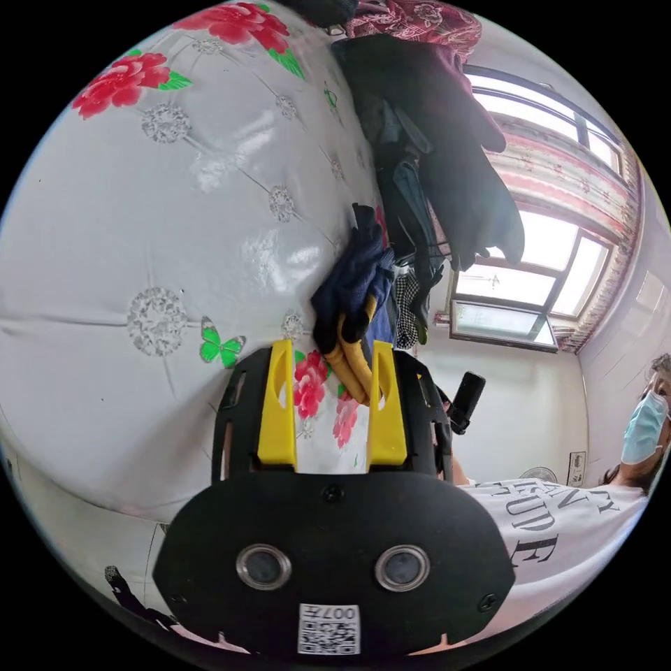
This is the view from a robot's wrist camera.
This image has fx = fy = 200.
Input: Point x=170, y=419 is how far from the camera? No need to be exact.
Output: About 9 cm from the camera.
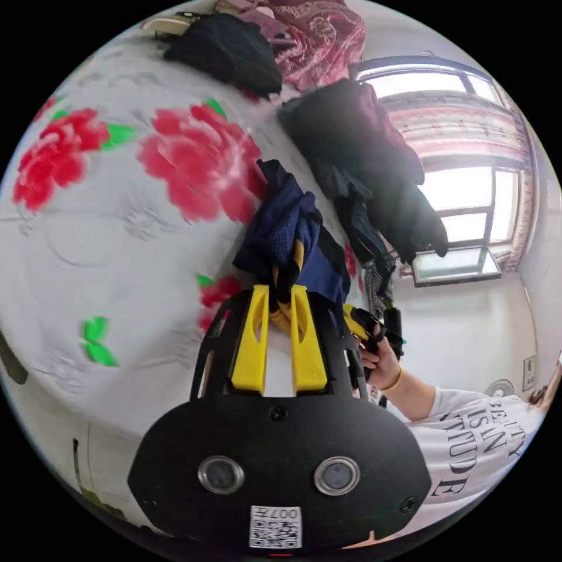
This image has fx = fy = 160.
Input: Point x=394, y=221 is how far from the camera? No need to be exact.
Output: About 47 cm from the camera.
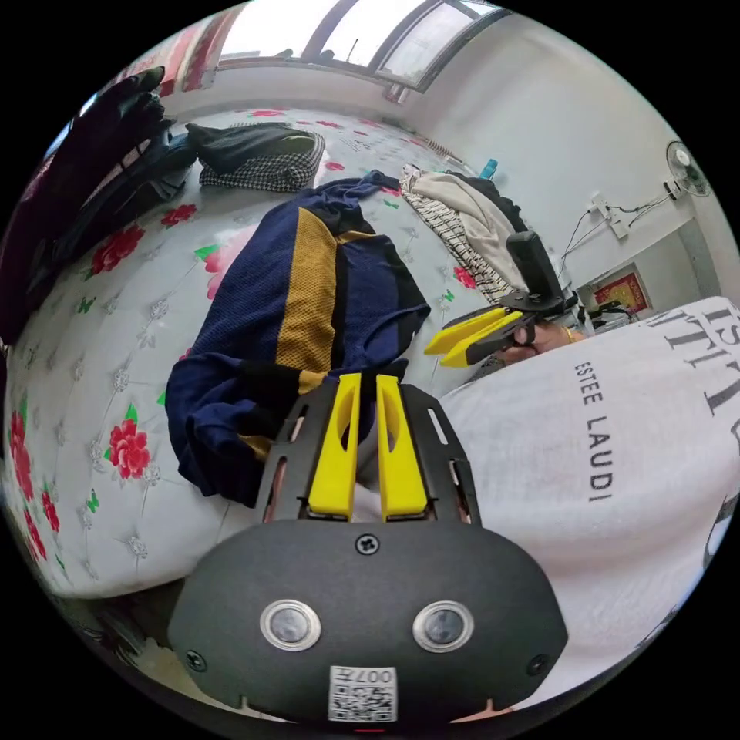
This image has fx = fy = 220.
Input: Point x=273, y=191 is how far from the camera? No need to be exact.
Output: About 36 cm from the camera.
